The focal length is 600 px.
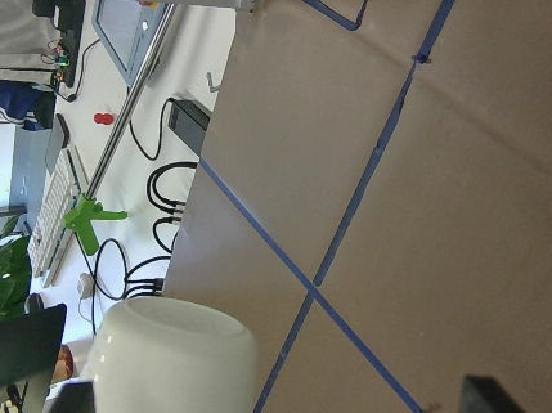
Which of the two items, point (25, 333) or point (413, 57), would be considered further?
point (25, 333)

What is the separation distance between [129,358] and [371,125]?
37.2 cm

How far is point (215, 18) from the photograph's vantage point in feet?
2.650

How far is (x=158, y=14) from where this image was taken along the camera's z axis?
85.7 centimetres

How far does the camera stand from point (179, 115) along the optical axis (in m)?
0.861

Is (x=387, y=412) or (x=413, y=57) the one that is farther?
(x=387, y=412)

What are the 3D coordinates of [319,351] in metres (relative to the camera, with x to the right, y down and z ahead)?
(0.043, 0.146, 0.614)

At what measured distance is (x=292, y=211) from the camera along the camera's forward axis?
0.620m

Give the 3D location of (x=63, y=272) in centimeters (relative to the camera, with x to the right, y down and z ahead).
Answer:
(-51.1, 15.9, 141.7)

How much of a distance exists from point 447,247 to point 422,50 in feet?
0.509

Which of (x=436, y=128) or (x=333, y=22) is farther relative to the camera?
(x=333, y=22)

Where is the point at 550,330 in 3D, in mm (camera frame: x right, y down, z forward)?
(186, 84, 427)

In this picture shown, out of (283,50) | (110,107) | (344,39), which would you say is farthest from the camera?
(110,107)

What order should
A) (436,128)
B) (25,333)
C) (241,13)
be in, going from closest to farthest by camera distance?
(436,128) < (241,13) < (25,333)

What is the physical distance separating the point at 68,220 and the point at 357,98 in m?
0.671

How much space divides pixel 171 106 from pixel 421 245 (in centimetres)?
49.2

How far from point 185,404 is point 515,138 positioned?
12.67 inches

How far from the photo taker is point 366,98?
1.717ft

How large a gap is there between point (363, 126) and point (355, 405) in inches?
10.41

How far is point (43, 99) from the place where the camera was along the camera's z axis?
64.63 inches

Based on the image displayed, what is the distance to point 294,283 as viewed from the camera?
0.633 meters

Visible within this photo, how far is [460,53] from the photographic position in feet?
1.473

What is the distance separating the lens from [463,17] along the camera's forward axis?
0.442 metres
